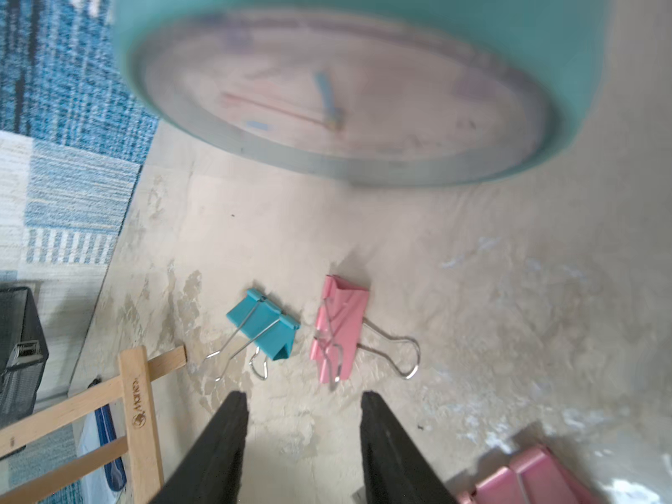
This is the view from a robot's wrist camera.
Measured from the fingertips, the pink clip at (345,298) is 0.065 m away.
The light wooden easel lies roughly 0.219 m from the fingertips.
The gap between the jaw tips and the blue binder clip at (255,316) is about 0.113 m.
